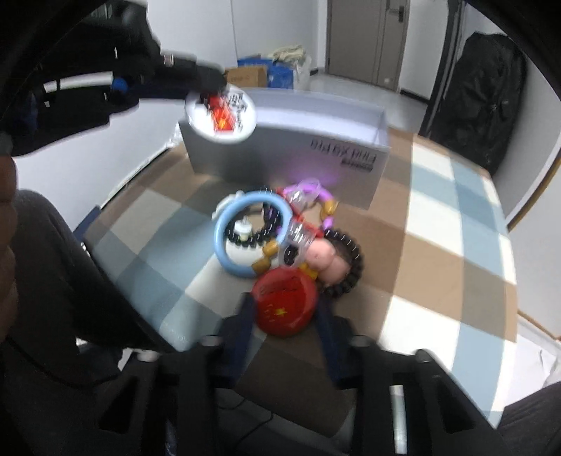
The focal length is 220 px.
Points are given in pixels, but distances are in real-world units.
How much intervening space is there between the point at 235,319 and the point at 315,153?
0.409 ft

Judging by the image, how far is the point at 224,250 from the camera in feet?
0.477

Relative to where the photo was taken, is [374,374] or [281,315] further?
[281,315]

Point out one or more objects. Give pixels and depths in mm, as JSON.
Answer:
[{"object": "grey box", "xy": [291, 147], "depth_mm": 152}, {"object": "white round badge", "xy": [220, 118], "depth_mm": 92}]

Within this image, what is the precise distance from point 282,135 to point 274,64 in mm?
1306

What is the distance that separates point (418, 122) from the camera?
123.8 cm

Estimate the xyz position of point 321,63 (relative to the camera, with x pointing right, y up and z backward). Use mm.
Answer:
(404, 2038, -1791)

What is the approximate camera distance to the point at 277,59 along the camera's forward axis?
1.022m

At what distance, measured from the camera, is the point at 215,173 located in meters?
0.201

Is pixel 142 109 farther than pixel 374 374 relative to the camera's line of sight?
Yes

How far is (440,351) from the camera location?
0.106 meters

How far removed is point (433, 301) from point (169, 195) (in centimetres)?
25.1

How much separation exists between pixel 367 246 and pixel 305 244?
57 millimetres

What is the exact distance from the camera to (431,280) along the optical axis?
0.136m

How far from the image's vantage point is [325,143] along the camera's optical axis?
0.461 ft

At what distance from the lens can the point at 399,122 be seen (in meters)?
1.199

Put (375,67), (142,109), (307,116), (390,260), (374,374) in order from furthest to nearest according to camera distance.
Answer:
(375,67), (142,109), (307,116), (390,260), (374,374)

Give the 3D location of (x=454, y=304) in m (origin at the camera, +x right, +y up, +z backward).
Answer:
(0.128, -0.046, -0.123)
